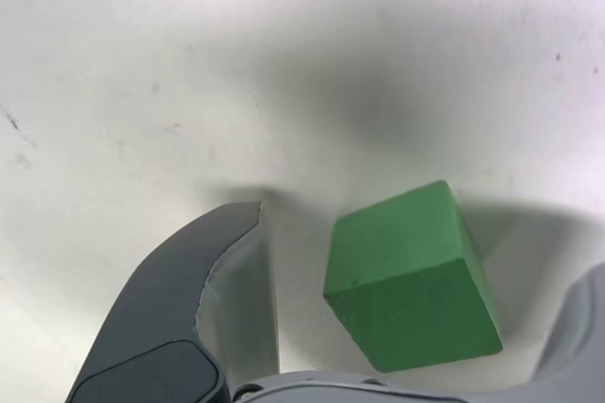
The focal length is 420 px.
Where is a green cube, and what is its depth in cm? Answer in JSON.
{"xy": [438, 293], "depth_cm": 11.4}
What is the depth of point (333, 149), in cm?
13.7
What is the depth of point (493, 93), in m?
0.116
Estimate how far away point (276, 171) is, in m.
0.147
